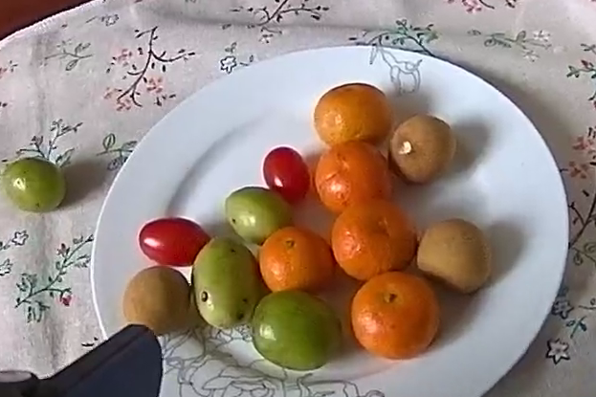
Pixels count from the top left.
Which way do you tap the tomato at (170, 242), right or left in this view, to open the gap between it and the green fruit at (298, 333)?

left

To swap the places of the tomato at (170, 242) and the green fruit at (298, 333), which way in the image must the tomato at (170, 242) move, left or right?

right

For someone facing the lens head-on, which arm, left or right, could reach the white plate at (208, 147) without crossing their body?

right

